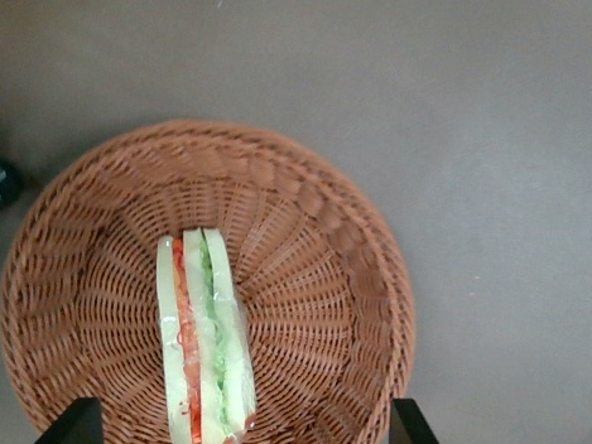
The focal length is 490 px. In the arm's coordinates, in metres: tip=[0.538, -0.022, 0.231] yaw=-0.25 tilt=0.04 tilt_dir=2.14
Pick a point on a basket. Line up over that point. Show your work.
Basket: pixel (321, 275)
Where the gripper would land: (277, 281)
Gap right in the image ≈ 0.033 m
Gap up in the image ≈ 0.003 m
Image right, in the arm's axes = (cos(yaw), sin(yaw)) = (cos(-0.25), sin(-0.25)) = (0.969, -0.247)
Image up, in the arm's axes = (-sin(yaw), cos(yaw)) = (0.247, 0.969)
Move = gap right × image right + gap up × image up = 0.033 × (0.969, -0.247) + 0.003 × (0.247, 0.969) = (0.033, -0.005) m
Goal = tip + move = (0.538, -0.022) + (0.033, -0.005) = (0.571, -0.027) m
Length of the move = √(0.033² + (-0.005)²) = 0.033 m
Lined up before moving (within 0.02 m)? 0.033 ≥ 0.02, so no
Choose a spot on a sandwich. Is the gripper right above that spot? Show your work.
Sandwich: pixel (205, 350)
Where the gripper would land: (277, 281)
Gap right in the image ≈ -0.042 m
Gap up in the image ≈ -0.027 m
Image right, in the arm's axes = (cos(yaw), sin(yaw)) = (cos(-0.25), sin(-0.25)) = (0.969, -0.247)
Image up, in the arm's axes = (-sin(yaw), cos(yaw)) = (0.247, 0.969)
Move = gap right × image right + gap up × image up = -0.042 × (0.969, -0.247) + (-0.027) × (0.247, 0.969) = (-0.047, -0.016) m
Goal = tip + move = (0.538, -0.022) + (-0.047, -0.016) = (0.491, -0.038) m
Length of the move = √((-0.047)² + (-0.016)²) = 0.050 m
Lined up (within 0.02 m)? 0.050 ≥ 0.02, so no
